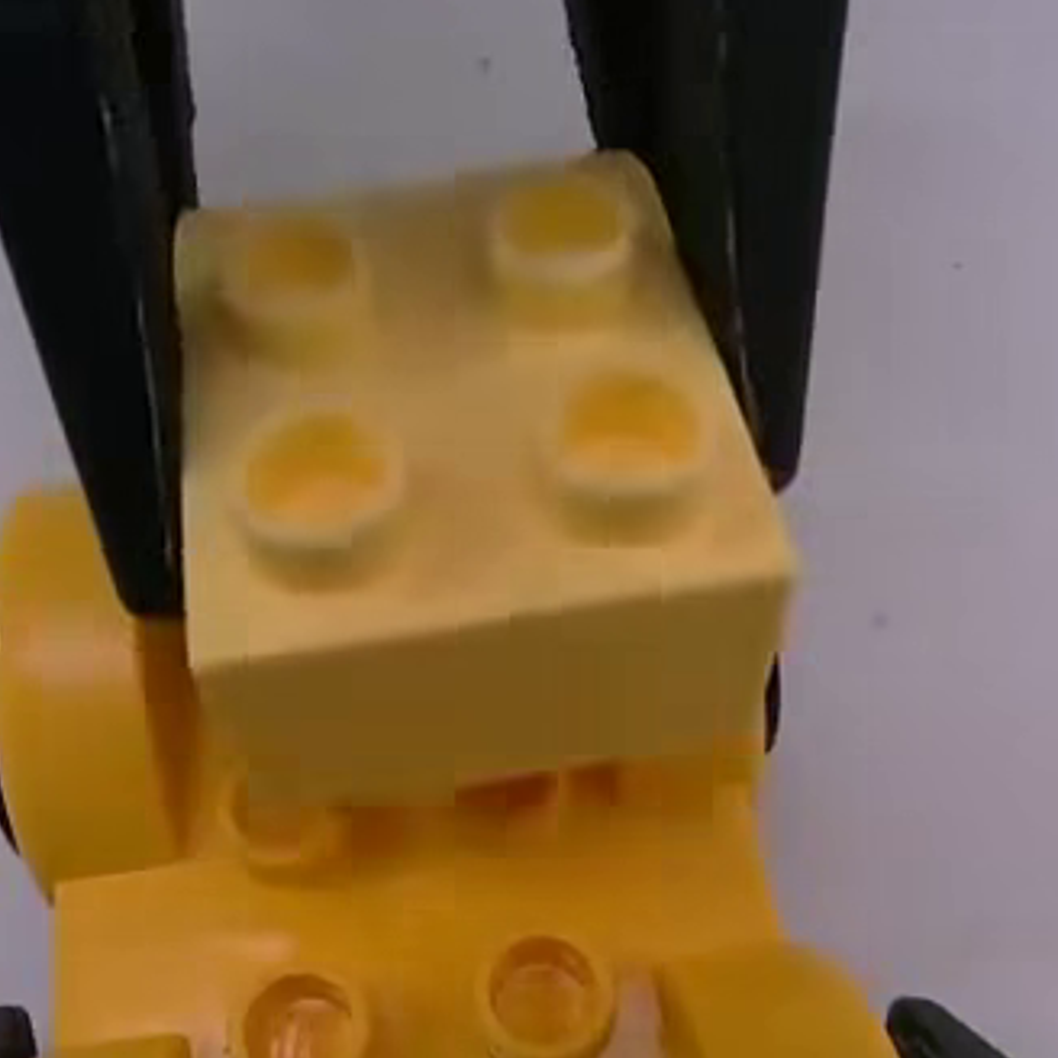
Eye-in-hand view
Query: I'm curious how wide the block located at (488,549) is. Reply in plain English.
Result: Somewhere near 33 mm.
Query: What's the depth of the block located at (488,549) in this frame? Reply in plain English.
Result: It's about 71 mm away.
